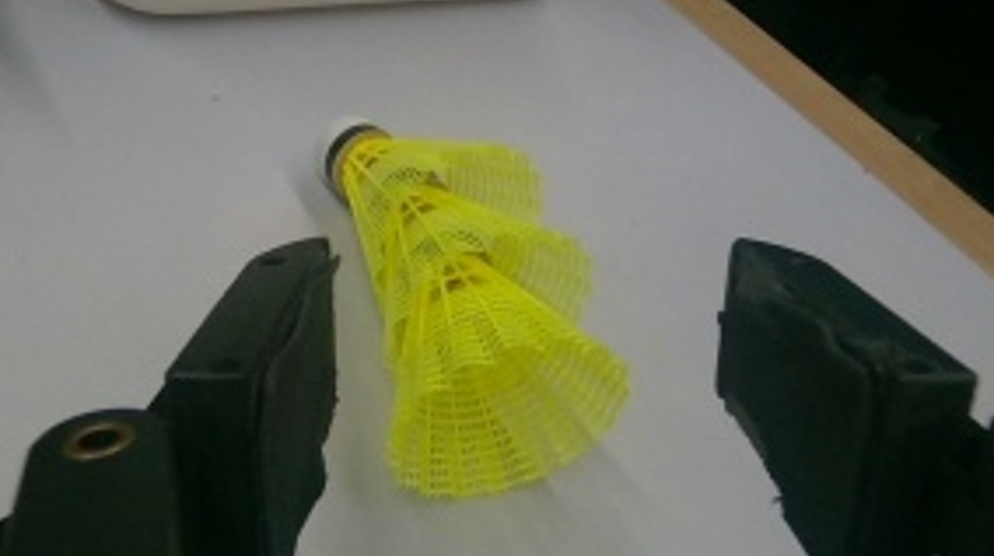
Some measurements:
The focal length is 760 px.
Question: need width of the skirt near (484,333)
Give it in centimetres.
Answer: Close to 6 centimetres.

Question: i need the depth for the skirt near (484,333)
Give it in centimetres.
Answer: The camera is 19 centimetres from the skirt near (484,333).

